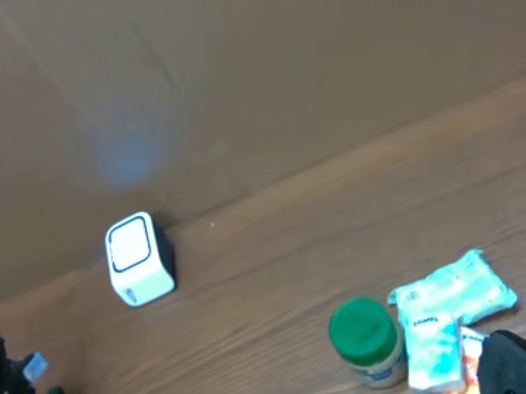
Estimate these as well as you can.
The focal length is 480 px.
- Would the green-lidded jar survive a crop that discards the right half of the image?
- No.
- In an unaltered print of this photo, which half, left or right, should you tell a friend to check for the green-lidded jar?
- Right.
